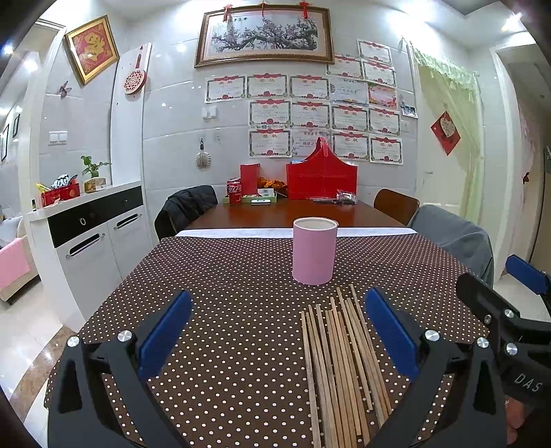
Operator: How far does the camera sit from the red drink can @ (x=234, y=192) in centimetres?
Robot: 107.2 cm
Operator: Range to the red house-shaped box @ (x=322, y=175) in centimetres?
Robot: 117.7 cm
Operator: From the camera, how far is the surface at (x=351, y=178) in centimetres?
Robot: 118.0 cm
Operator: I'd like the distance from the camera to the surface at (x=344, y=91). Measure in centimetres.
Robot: 117.9 cm
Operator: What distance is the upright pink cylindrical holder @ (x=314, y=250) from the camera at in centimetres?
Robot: 36.5 cm
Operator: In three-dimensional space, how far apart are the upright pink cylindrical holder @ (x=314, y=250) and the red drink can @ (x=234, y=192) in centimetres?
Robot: 79.7 cm
